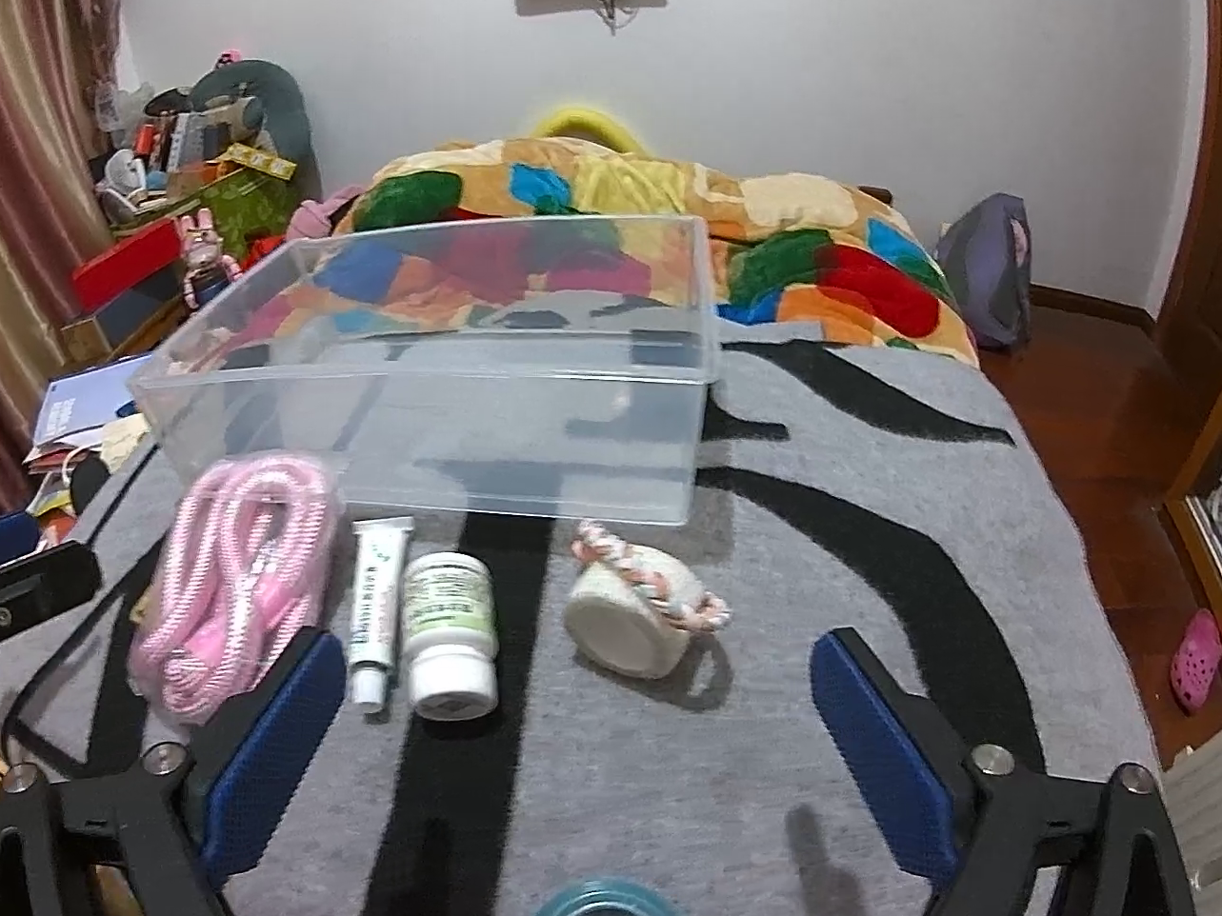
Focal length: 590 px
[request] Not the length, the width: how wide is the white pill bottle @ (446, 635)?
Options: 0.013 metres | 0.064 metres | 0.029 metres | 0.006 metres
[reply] 0.029 metres
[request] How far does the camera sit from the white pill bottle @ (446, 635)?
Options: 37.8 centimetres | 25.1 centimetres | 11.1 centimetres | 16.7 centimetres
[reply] 16.7 centimetres
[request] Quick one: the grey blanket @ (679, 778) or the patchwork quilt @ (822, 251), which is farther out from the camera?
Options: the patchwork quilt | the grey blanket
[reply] the patchwork quilt
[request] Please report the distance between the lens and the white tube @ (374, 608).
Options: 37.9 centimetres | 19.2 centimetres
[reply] 19.2 centimetres
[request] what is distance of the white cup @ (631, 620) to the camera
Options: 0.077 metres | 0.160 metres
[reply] 0.160 metres
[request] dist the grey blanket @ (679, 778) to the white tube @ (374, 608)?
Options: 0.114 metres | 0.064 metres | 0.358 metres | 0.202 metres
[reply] 0.114 metres
